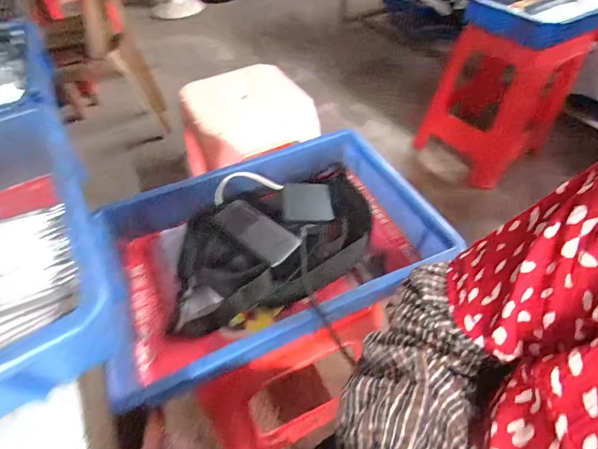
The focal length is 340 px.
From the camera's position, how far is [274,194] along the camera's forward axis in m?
0.572

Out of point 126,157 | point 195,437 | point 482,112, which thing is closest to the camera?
point 195,437

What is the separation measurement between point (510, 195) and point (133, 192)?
147.2 cm

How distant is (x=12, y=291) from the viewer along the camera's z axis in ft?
0.921

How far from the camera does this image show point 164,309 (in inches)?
17.75

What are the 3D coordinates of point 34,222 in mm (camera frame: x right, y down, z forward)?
(-261, -2, 334)

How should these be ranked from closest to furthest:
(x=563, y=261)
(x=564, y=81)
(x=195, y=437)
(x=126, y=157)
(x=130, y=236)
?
(x=563, y=261) → (x=130, y=236) → (x=195, y=437) → (x=564, y=81) → (x=126, y=157)

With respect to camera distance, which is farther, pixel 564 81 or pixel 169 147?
pixel 169 147

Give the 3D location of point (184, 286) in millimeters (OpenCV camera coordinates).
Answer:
(-154, 83, 458)

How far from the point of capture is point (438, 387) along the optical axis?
24.5 cm

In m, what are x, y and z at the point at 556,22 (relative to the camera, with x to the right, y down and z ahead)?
(0.728, -0.569, 0.960)

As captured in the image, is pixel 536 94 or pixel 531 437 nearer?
pixel 531 437

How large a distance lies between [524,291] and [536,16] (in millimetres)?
1103

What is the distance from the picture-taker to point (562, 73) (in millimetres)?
1096

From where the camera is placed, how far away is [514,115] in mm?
1222

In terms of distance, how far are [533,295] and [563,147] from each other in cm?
125.8

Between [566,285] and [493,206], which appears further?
[493,206]

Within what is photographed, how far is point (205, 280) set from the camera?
18.22 inches

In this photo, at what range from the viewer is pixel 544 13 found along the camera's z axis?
0.952 m

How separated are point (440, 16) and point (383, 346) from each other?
7.815ft

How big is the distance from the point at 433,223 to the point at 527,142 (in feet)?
3.497

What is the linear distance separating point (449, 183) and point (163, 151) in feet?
3.959

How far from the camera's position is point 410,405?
21.5 centimetres
